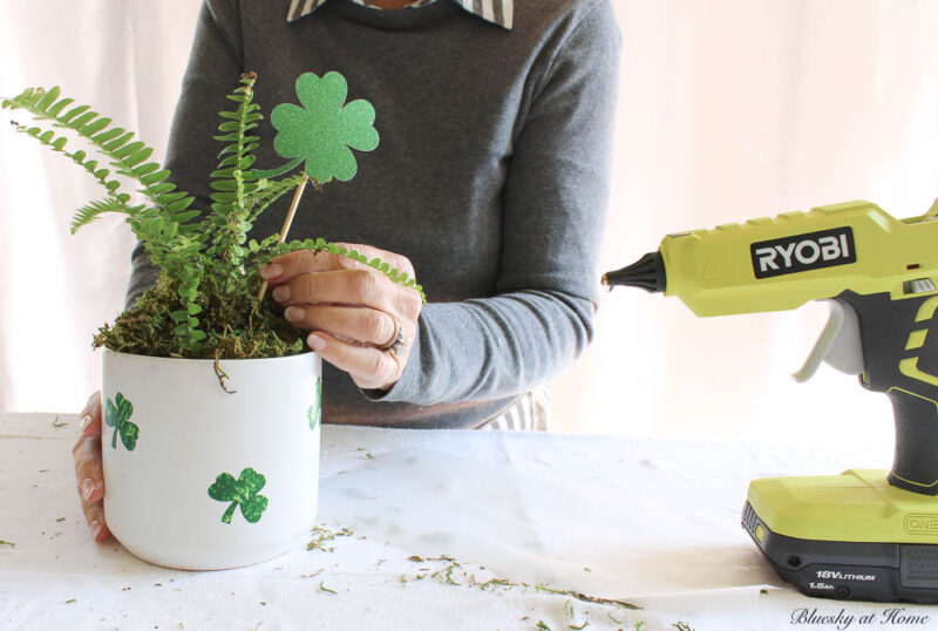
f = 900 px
A straight line from the green glitter shamrock cutout at column 323, row 129 to the wooden skewer stick at column 285, row 229 would be 6.9 cm long.
The white ceramic pot sits 52.7 cm from the camera.
Measured from the camera, the green glitter shamrock cutout at column 323, row 129 is 55.2 cm away.
Measured in 3D, the distance from the green fern frond at column 345, row 253 to the white ceramic pot at column 210, row 458 is 14.8 cm.
From the lens, the point at column 918, row 318 is about 58.2 cm away.
The green fern frond at column 345, row 253 appears at a camera distance of 56.7 cm.
